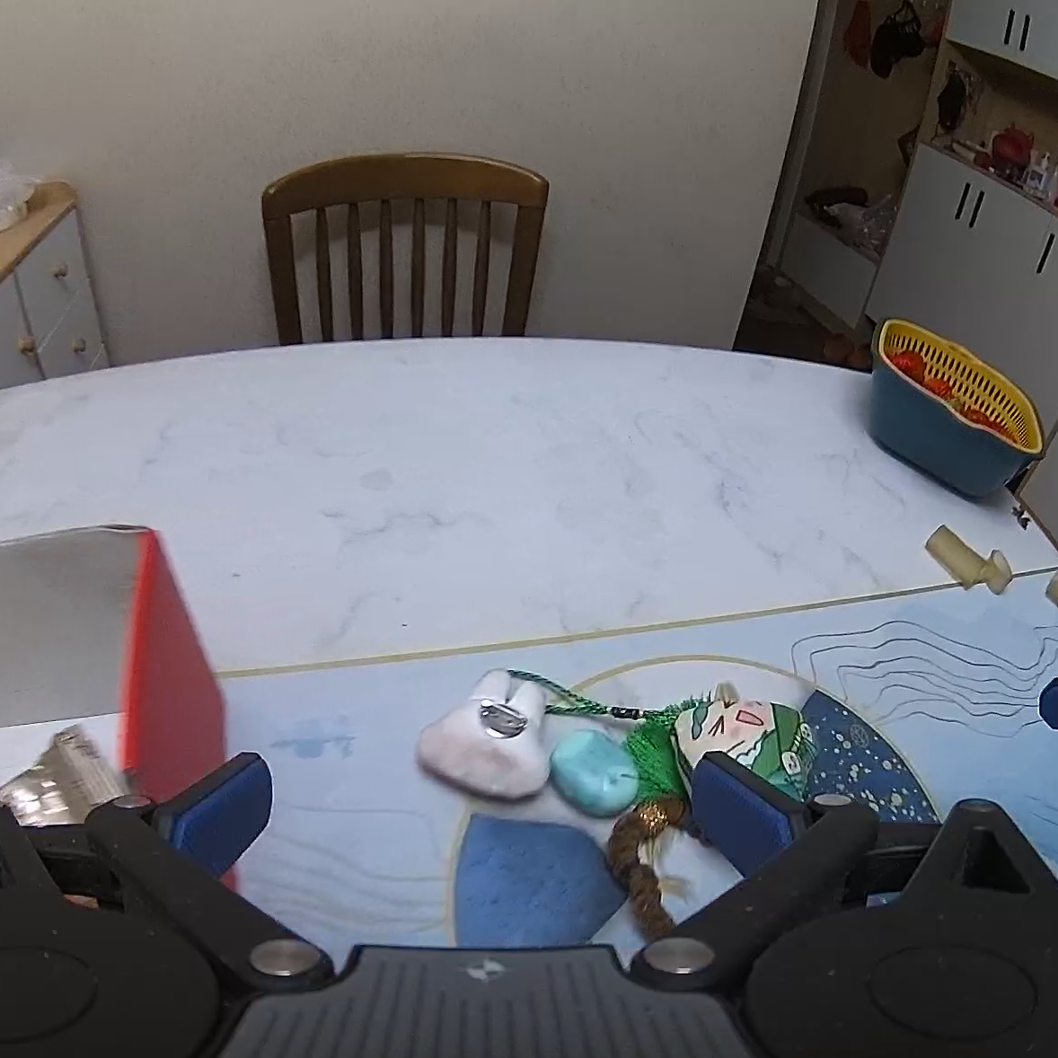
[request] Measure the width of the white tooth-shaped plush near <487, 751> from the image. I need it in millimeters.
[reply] 45 mm
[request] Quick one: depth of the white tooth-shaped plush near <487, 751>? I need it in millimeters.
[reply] I'd estimate 260 mm.
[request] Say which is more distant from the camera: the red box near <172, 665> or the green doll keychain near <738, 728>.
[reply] My answer is the green doll keychain.
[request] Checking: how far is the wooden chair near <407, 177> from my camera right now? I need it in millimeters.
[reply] Around 895 mm.
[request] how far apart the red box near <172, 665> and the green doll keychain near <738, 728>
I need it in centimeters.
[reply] Roughly 21.5 cm.
